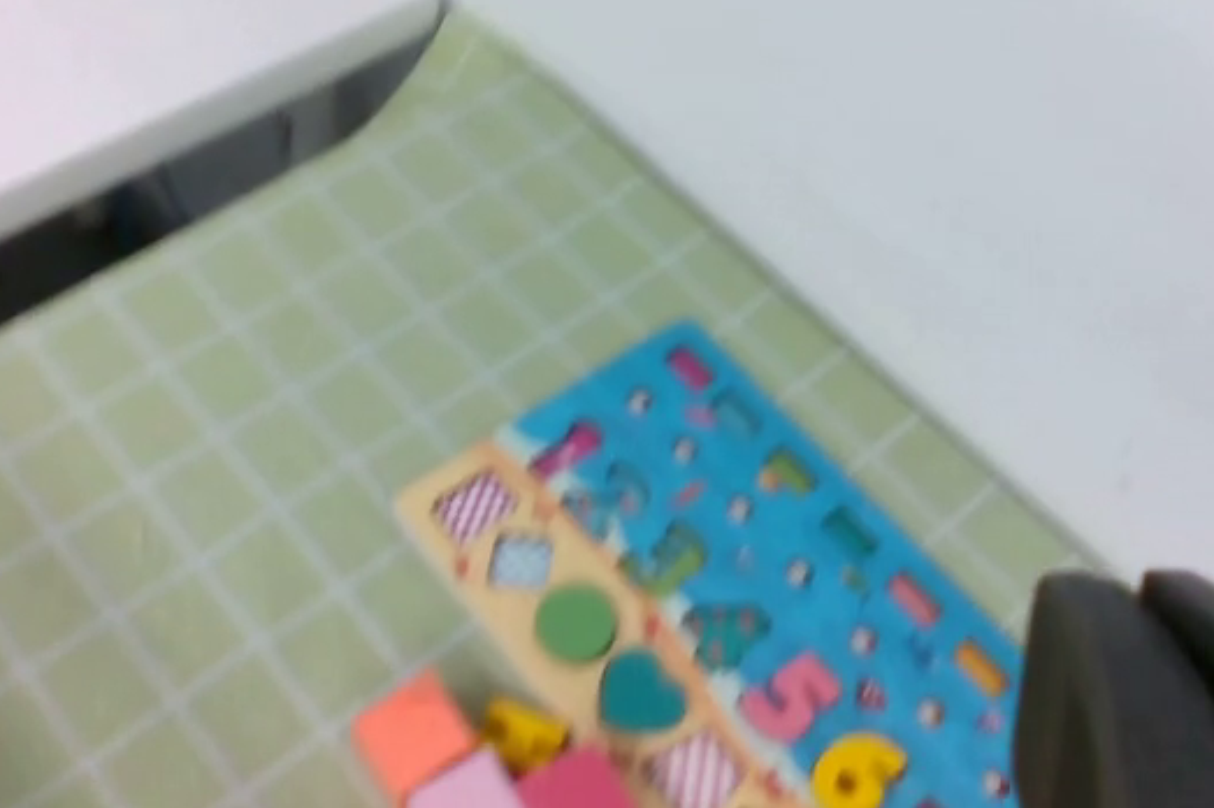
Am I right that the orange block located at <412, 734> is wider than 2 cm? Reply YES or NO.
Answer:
YES
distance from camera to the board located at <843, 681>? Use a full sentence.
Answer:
From the viewpoint of this photo, the board located at <843, 681> is 59.9 cm away.
